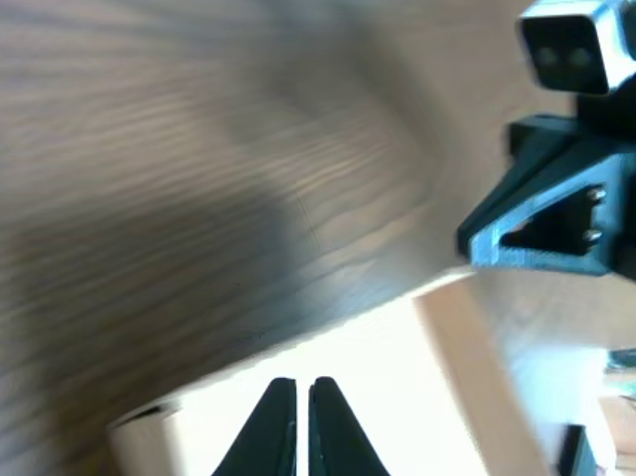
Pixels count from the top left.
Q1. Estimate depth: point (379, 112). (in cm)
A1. 47.1 centimetres

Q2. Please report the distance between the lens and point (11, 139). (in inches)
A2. 8.5 inches

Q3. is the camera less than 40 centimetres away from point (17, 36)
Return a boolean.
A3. true

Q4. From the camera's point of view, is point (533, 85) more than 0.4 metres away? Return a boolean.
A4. true

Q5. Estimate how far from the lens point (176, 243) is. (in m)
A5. 0.273 metres

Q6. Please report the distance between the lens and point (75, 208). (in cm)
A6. 23.4 centimetres

